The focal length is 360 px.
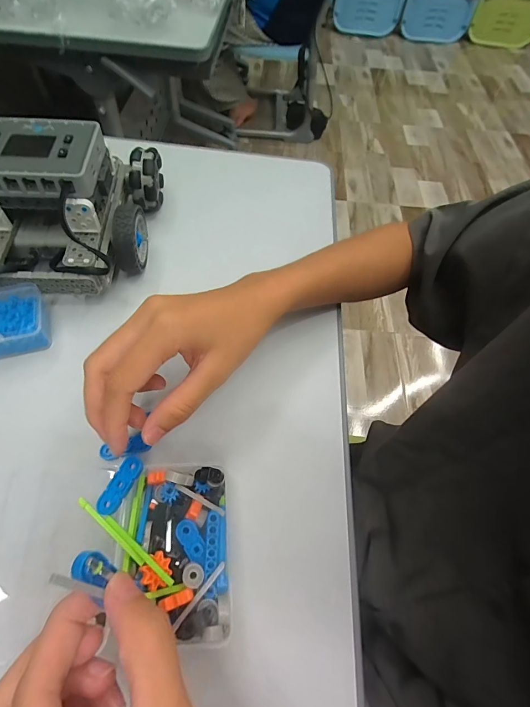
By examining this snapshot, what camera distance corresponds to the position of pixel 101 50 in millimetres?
624

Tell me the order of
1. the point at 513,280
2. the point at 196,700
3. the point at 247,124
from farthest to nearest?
the point at 247,124 > the point at 513,280 > the point at 196,700

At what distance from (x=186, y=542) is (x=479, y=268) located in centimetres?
29.8

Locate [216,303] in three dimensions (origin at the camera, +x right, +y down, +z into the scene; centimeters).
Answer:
(-3.3, -3.4, 23.3)

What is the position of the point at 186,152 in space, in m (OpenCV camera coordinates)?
(-0.105, -0.268, 0.457)

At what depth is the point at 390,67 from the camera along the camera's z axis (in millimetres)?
1993

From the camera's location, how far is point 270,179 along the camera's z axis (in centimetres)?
48.0

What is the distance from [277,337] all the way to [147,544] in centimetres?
18.7

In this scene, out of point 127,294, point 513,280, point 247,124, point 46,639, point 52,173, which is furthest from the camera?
point 247,124

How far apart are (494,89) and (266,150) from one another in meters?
1.531

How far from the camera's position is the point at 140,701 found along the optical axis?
5.07 inches

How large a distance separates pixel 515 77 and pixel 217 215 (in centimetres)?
254.6

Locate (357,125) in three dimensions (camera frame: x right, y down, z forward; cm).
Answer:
(42.8, -106.7, 165.3)

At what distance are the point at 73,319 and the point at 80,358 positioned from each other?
0.142 ft

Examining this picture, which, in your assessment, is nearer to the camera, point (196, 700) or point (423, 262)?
point (196, 700)

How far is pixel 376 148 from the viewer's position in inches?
62.09

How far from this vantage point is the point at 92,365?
0.696 feet

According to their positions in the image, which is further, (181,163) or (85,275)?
(181,163)

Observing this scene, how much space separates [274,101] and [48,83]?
3.373ft

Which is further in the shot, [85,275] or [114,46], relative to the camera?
[114,46]

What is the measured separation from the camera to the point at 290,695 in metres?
0.217

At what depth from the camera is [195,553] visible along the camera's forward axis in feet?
0.736

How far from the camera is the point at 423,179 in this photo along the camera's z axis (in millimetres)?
1511
